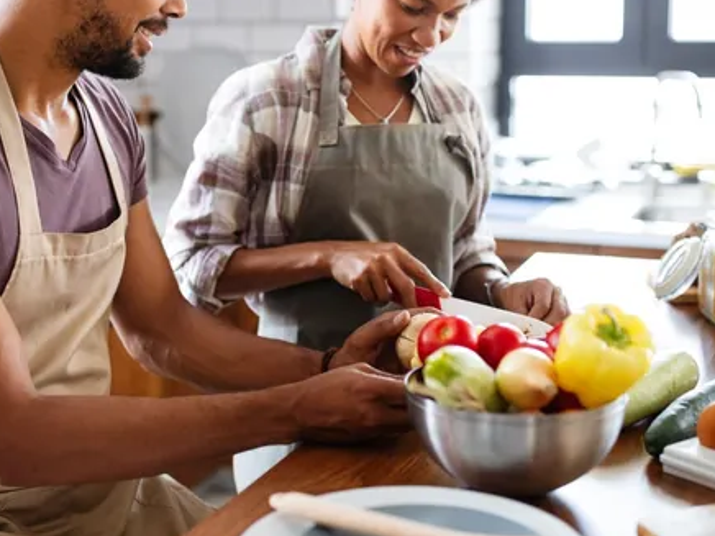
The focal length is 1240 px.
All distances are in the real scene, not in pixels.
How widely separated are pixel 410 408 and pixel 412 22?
36.0 inches

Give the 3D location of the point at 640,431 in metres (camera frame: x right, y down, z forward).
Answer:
(0.33, 0.19, 1.48)

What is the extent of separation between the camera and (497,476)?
1258mm

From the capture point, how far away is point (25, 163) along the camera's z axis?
5.22 feet

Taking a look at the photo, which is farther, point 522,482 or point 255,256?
point 255,256

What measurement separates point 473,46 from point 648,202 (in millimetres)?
783

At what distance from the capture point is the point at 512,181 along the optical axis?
402 cm

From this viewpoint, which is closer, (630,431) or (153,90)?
(630,431)

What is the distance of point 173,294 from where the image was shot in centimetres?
190

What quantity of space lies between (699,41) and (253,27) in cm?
148

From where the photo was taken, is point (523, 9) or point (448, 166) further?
point (523, 9)

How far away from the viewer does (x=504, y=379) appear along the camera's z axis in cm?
125

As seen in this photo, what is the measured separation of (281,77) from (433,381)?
0.95 metres

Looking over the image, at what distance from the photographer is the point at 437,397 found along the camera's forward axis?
1.26 meters

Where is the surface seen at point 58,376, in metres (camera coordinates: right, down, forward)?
(-0.40, 0.14, 1.64)

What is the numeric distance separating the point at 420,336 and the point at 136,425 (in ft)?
1.14

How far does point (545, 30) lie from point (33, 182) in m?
2.99

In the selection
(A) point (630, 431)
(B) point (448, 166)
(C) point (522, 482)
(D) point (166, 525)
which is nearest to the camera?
(C) point (522, 482)

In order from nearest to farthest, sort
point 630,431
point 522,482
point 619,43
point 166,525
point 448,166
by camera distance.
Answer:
1. point 522,482
2. point 630,431
3. point 166,525
4. point 448,166
5. point 619,43

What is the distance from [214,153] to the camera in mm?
2040

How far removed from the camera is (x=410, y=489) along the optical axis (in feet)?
4.18

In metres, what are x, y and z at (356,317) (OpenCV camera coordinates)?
(0.00, 0.08, 2.11)

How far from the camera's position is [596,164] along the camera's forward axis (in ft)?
13.1
